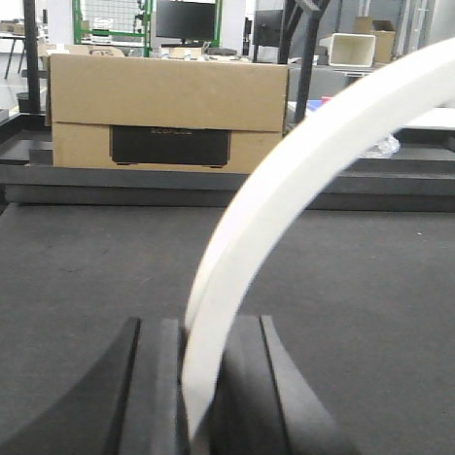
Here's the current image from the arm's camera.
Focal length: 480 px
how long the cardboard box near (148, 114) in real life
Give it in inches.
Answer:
Around 18.4 in
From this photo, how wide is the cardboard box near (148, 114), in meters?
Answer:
Around 0.217 m
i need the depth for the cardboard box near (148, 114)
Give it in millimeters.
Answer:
Around 944 mm
